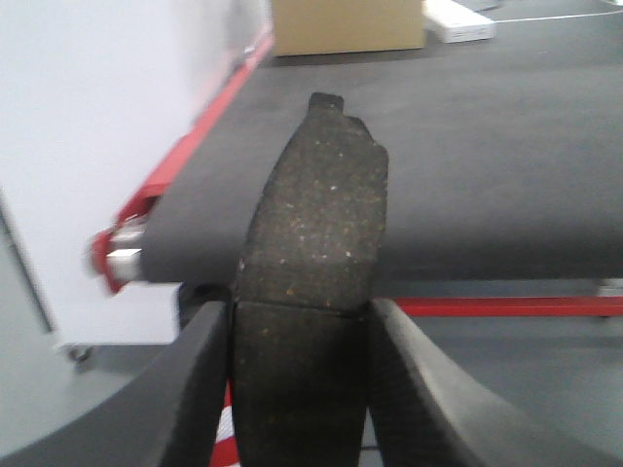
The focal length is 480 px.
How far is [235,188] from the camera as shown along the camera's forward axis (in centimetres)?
74.2

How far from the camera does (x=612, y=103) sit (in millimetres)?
889

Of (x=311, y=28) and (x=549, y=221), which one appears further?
(x=311, y=28)

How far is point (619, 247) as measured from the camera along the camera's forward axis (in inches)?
22.49

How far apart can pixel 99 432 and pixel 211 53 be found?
1.249 metres

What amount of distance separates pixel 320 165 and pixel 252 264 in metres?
0.040

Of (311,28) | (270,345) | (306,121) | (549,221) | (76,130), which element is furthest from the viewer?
(311,28)

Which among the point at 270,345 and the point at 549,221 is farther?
the point at 549,221

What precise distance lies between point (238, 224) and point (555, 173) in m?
0.452

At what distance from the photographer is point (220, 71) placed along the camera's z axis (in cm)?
128.3

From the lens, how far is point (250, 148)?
869mm

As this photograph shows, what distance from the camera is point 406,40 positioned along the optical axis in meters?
1.386

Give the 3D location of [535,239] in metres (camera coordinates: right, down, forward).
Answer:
(0.288, 0.034, 0.589)

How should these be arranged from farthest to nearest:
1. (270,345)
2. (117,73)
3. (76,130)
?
1. (76,130)
2. (117,73)
3. (270,345)

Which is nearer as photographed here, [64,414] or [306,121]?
[306,121]

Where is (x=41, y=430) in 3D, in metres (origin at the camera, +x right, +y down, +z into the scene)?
(-0.727, 0.615, 1.358)

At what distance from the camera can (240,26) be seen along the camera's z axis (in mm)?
1504

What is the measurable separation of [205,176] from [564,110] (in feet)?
2.143

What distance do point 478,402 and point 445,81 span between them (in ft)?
3.666

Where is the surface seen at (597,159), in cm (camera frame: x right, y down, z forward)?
(43.5, -7.8, 70.6)

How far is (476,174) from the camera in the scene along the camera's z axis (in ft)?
2.302

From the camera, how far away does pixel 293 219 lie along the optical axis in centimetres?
12.8

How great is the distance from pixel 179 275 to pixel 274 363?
0.577 metres
